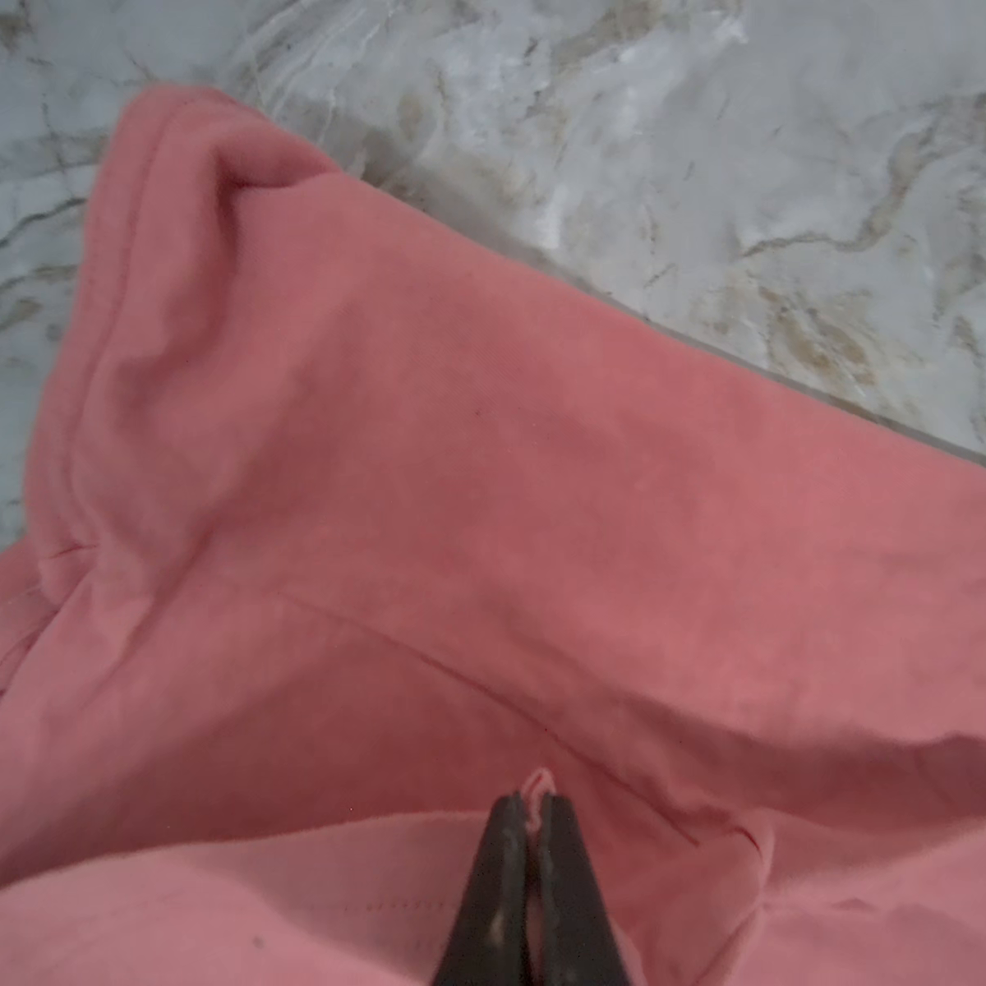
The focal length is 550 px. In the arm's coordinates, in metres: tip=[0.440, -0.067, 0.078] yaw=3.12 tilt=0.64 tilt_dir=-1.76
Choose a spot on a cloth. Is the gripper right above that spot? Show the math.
Cloth: pixel (432, 539)
Spot straight below the gripper: (508, 751)
Offset right in the picture ≈ -0.021 m
Offset up in the picture ≈ 0.055 m
Picture right, in the arm's axes = (cos(yaw), sin(yaw)) = (cos(3.12), sin(3.12)) = (-1.000, 0.022)
Picture up, in the arm's axes = (-sin(yaw), cos(yaw)) = (-0.022, -1.000)
Move = offset right × picture right + offset up × picture up = -0.021 × (-1.000, 0.022) + 0.055 × (-0.022, -1.000) = (0.020, -0.055) m
Target = tip + move = (0.440, -0.067) + (0.020, -0.055) = (0.460, -0.122) m
Distance to move = √(0.020² + (-0.055)²) = 0.059 m
Lined up (within 0.02 m)? 0.059 ≥ 0.02, so no
